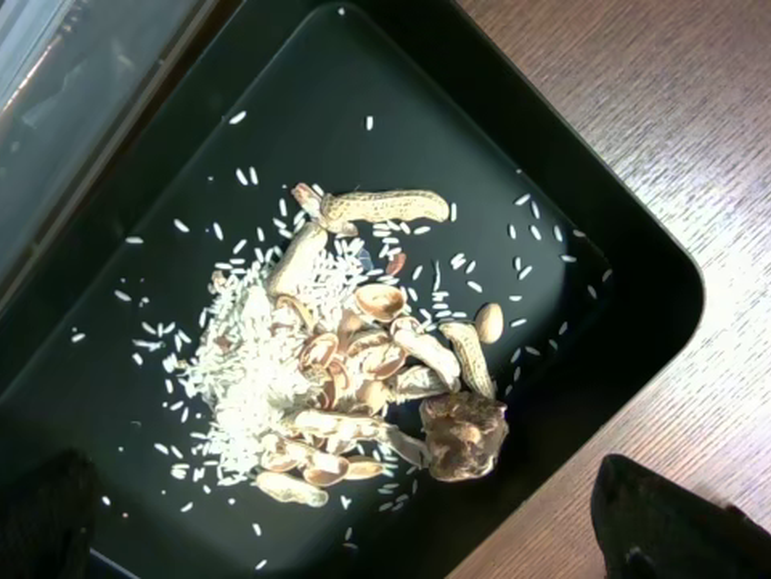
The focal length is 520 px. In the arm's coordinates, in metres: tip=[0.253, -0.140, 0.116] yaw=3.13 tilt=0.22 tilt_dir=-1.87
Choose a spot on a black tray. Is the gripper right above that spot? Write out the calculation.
Black tray: pixel (320, 65)
Going straight down, the gripper lands at: (324, 310)
Error right in the image: about -0.001 m
Error up in the image: about 0.094 m
Image right, in the arm's axes = (cos(yaw), sin(yaw)) = (cos(3.13), sin(3.13)) = (-1.000, 0.012)
Image up, in the arm's axes = (-sin(yaw), cos(yaw)) = (-0.012, -1.000)
Move = error right * image right + error up * image up = -0.001 * (-1.000, 0.012) + 0.094 * (-0.012, -1.000) = (0.000, -0.094) m
Goal = tip + move = (0.253, -0.140) + (0.000, -0.094) = (0.253, -0.234) m
Distance to move = sqrt(0.000^2 + (-0.094)^2) = 0.094 m
Lined up (within 0.02 m)? 0.094 >= 0.02, so no
